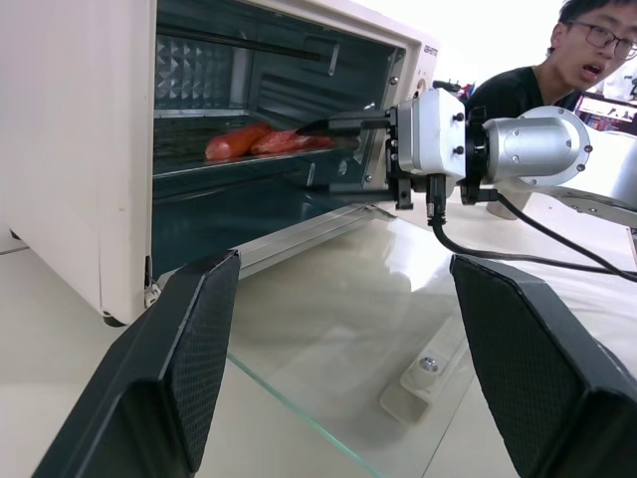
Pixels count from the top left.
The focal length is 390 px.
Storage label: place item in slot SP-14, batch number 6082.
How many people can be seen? One
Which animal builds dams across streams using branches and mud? Beavers build dams across streams using branches and mud.
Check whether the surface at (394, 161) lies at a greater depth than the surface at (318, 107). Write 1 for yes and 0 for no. 0
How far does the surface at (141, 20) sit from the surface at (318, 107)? 30.3 cm
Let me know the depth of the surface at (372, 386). 23.9 cm
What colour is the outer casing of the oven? White or off-white
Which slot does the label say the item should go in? The label says it should go in slot SP-14.
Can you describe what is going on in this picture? A robot arm is reaching its dark gripper into an open countertop oven, where reddish food sits on a rack. The oven stands on a pale, shiny surface, and the jaws of another gripper show in the foreground. A person is leaning into view in the background.
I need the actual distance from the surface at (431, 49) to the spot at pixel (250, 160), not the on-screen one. 20.8 cm
